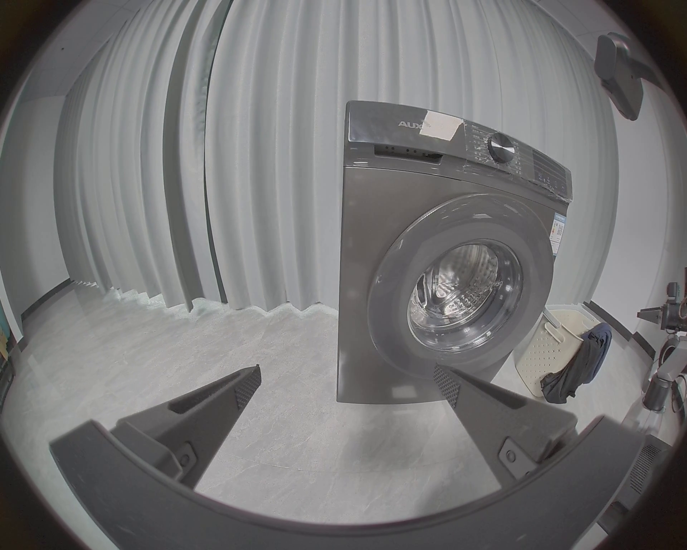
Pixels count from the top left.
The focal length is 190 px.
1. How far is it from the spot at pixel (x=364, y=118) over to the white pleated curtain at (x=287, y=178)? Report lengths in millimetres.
635mm.
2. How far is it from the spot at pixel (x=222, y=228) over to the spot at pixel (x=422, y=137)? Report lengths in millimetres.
970mm.
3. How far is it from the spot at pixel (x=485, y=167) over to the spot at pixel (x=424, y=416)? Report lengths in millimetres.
757mm.
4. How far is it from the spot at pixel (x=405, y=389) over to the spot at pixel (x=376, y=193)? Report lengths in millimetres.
580mm.
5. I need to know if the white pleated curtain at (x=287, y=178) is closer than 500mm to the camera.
No.
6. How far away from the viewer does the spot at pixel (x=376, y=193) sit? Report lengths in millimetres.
309mm.
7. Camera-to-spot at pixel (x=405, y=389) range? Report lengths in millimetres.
529mm.
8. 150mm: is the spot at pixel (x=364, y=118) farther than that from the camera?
Yes.
